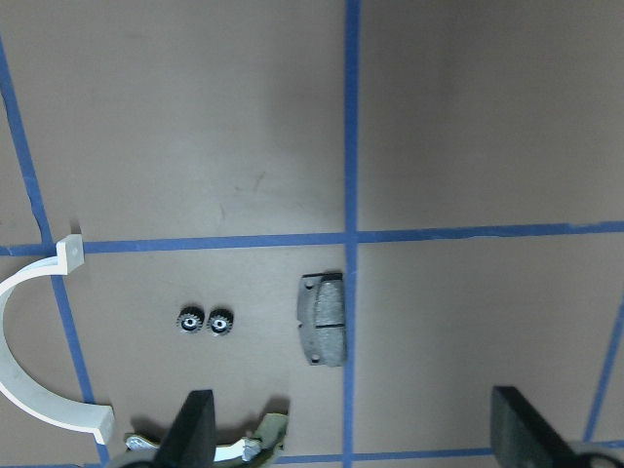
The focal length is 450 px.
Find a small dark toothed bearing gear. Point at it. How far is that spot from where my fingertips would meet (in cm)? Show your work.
Where the fingertips would meet: pixel (349, 398), depth ≈ 16.0 cm
Small dark toothed bearing gear: pixel (189, 321), depth ≈ 39.3 cm
Forward = object depth − fingertip depth = 39.3 − 16.0 = 23.3 cm
Right of the fingertips ≈ -12.1 cm
Down from the fingertips ≈ 1.7 cm
Total distance = √(forward² + right² + down²) = √(23.3² + (-12.1)² + 1.7²) = 26.3 cm
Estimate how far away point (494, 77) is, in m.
0.32
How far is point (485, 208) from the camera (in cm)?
35.9
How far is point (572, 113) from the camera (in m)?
0.33
